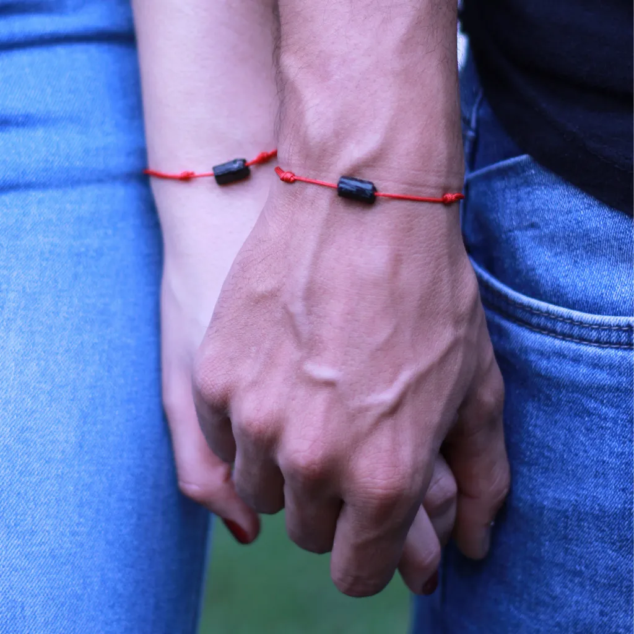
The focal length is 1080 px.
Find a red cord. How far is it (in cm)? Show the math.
Pixel: (383, 194)
Opposite edges: (275, 172), (460, 200)
Span in the image = sqrt((460 - 275)^2 + (200 - 172)^2) = 187 px
Physical span: about 6.3 cm
Depth = focal length * physical span / span in the image = 1080 * 6.3 / 187 = 36.4 cm
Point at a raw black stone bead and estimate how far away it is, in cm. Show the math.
Pixel: (356, 189)
Opposite edges: (337, 184), (376, 196)
Span in the image = sqrt((376 - 337)^2 + (196 - 184)^2) = 41 px
Physical span: about 1.3 cm
Depth = focal length * physical span / span in the image = 1080 * 1.3 / 41 = 34.2 cm
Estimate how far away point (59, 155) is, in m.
0.409
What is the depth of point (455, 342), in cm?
36.3
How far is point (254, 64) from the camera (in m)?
0.412
